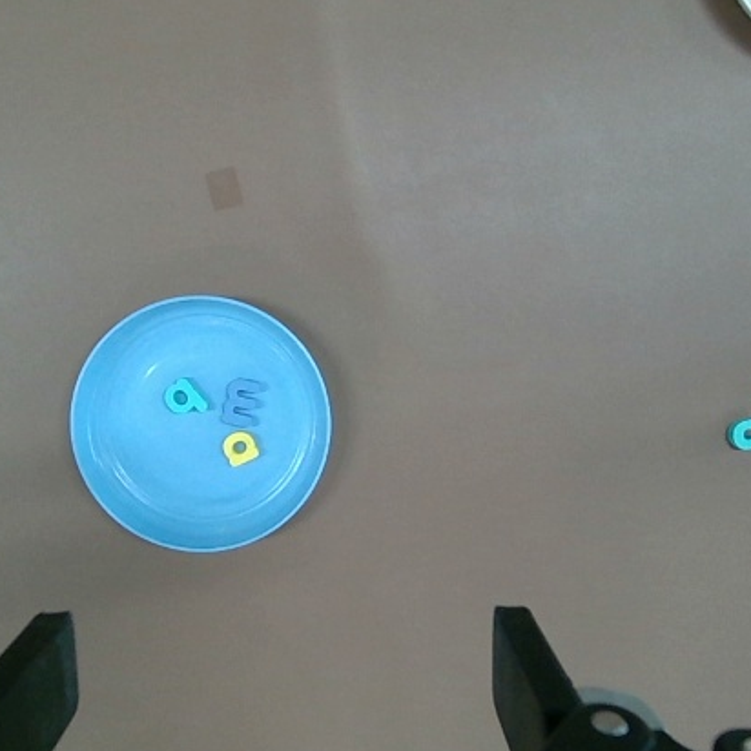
depth reading for the blue plate ... 55.3cm
width (the blue plate) ... 19.7cm
